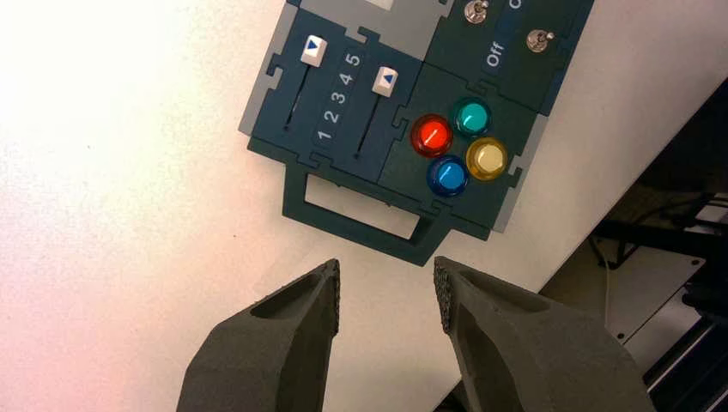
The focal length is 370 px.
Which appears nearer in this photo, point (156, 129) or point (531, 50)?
point (531, 50)

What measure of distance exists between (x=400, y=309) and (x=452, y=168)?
17.1cm

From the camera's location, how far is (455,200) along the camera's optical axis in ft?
0.956

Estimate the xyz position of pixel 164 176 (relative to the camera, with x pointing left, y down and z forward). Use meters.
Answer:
(0.186, -0.029, 0.348)

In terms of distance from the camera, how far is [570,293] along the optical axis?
2.085 ft

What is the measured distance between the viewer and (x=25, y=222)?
1.110 ft

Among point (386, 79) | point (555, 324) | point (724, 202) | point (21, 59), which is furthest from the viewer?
point (724, 202)

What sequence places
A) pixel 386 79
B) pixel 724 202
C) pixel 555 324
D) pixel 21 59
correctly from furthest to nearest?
pixel 724 202, pixel 21 59, pixel 386 79, pixel 555 324

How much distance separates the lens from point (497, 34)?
0.933 ft

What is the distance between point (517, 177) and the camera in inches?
11.61

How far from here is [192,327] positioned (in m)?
0.362

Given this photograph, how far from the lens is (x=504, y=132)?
291 mm

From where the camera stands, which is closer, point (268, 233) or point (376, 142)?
point (376, 142)

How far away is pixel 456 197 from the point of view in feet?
0.955

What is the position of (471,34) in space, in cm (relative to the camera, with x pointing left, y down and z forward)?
(-8.3, -13.2, 28.2)

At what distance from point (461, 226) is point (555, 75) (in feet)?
0.462

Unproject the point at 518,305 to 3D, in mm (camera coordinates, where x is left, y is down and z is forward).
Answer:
(-32, 20, 76)

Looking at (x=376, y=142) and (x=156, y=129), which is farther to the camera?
(x=156, y=129)

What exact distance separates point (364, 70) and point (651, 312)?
519 millimetres

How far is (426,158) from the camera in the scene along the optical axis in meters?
0.287

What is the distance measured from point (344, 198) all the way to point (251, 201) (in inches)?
3.51

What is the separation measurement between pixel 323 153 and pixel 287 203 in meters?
0.047

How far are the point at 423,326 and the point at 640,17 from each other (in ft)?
1.295
